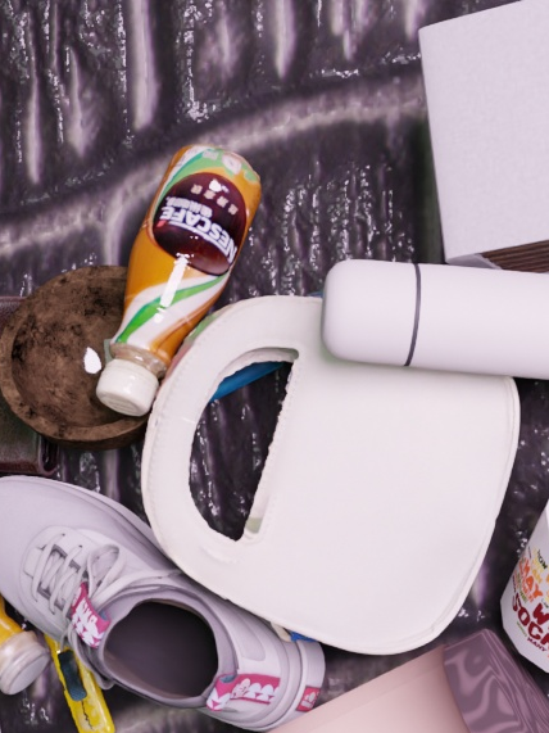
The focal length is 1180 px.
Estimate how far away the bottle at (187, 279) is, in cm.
69.1
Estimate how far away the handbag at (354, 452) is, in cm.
66.6
